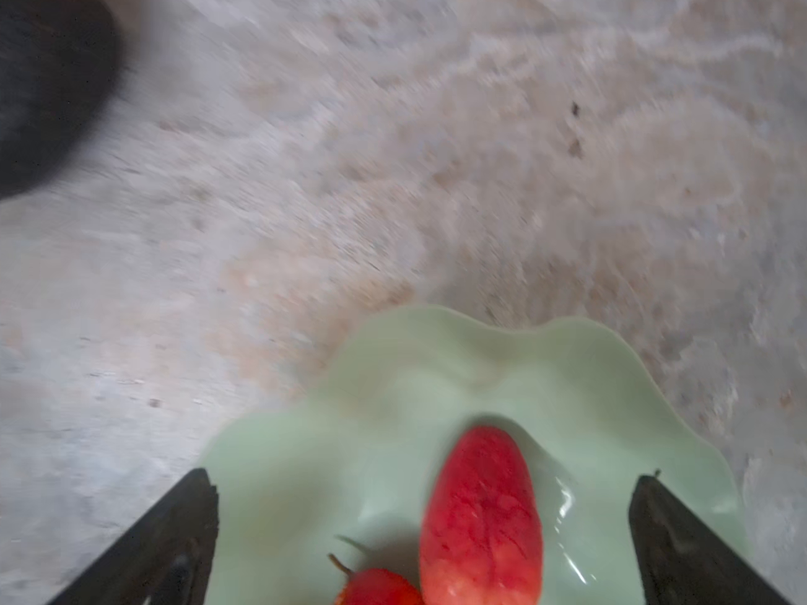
> Which side of the frame should the arm head for if it wants to avoid the marble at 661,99: left or right?
left
> In the camera image, does the marble fail to be on the gripper's right?
no
> If you counted objects on each side of the photo's vertical midline, which side's count, right or left, would include the dark oval fruit at 21,44?
left
